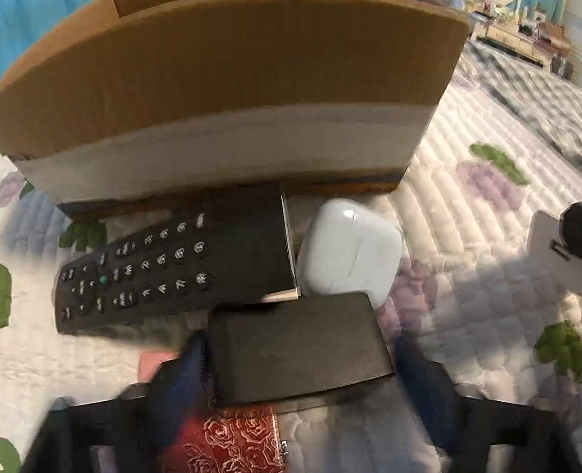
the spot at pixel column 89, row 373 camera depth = 110 millimeters
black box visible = yes
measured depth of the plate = not visible
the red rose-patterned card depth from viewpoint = 94 millimeters
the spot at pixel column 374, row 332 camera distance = 98 millimeters
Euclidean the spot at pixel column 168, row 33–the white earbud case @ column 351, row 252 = 110 millimeters
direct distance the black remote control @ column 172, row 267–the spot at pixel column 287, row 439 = 87 millimeters
